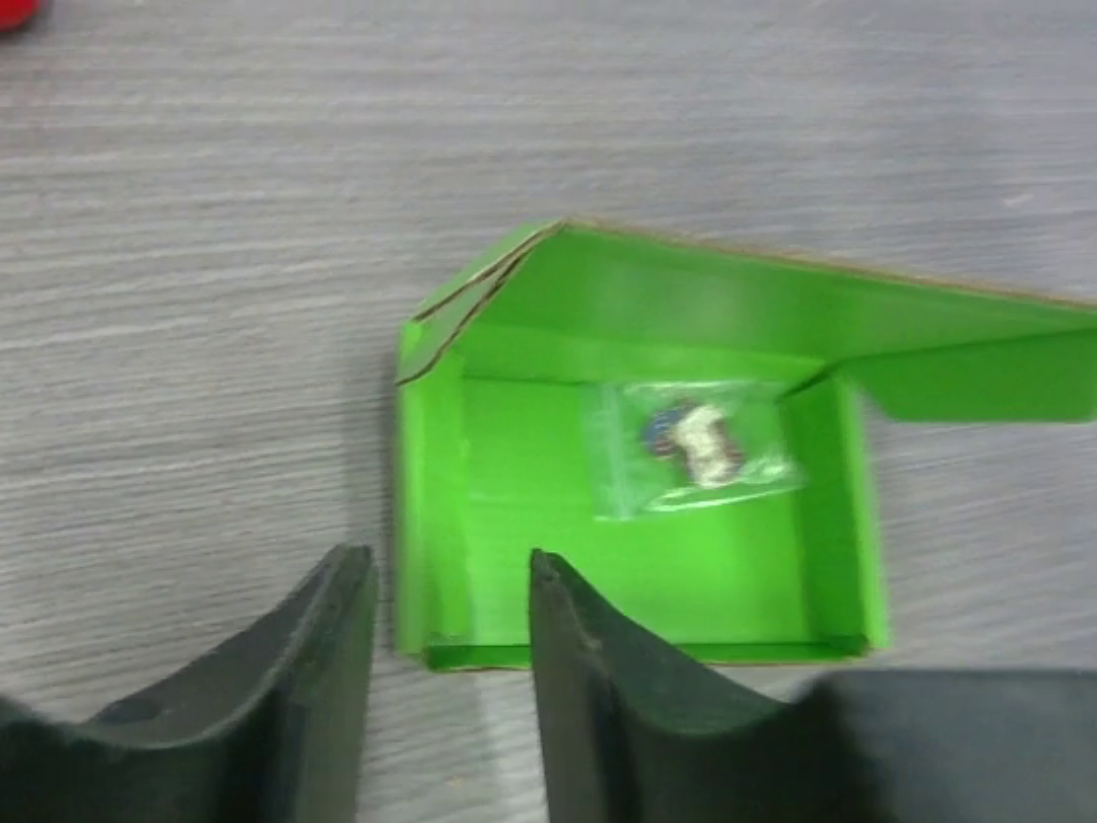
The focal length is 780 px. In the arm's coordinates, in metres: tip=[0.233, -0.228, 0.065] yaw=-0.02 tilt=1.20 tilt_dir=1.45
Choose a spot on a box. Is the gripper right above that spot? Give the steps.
Box: at (993, 344)
Where the gripper would land: (424, 592)
Error right in the image: about 0.113 m
Error up in the image: about 0.048 m
Image right, in the arm's axes = (cos(yaw), sin(yaw)) = (cos(-0.02), sin(-0.02)) = (1.000, -0.020)
Image up, in the arm's axes = (-sin(yaw), cos(yaw)) = (0.020, 1.000)
Move = error right * image right + error up * image up = 0.113 * (1.000, -0.020) + 0.048 * (0.020, 1.000) = (0.114, 0.046) m
Goal = tip + move = (0.233, -0.228) + (0.114, 0.046) = (0.347, -0.182) m
Length of the move = sqrt(0.114^2 + 0.046^2) = 0.123 m
Lined up (within 0.02 m)? 0.123 >= 0.02, so no
